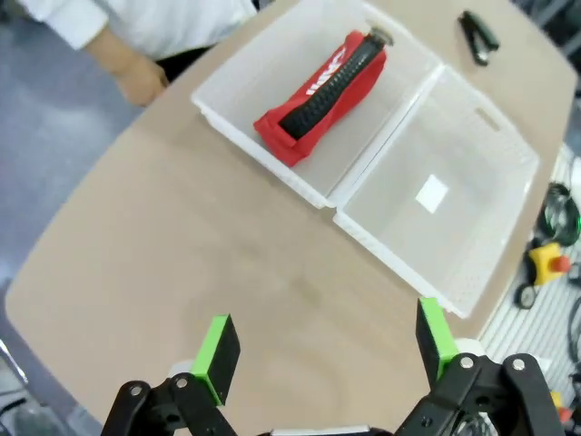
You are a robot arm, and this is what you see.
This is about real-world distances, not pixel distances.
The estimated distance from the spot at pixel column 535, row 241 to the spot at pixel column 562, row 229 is 0.108 m.
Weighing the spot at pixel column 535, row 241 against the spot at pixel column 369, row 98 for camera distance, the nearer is the spot at pixel column 369, row 98.
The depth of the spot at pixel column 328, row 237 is 0.428 m.
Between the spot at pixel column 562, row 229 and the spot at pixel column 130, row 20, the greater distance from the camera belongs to the spot at pixel column 562, row 229.
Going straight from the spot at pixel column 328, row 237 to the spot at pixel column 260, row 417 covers 0.258 m.
